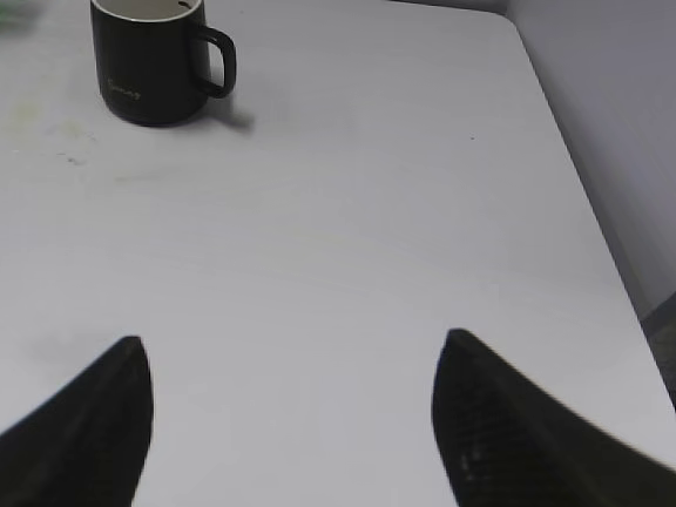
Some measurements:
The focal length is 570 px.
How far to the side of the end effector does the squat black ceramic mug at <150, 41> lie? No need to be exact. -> For the squat black ceramic mug at <150, 41>: 9 cm left.
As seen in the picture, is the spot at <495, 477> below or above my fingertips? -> In the picture, the spot at <495, 477> is below the fingertips.
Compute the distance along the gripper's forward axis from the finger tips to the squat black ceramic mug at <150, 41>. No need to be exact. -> 33 cm forward.
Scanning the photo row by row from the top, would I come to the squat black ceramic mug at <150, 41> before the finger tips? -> Yes.
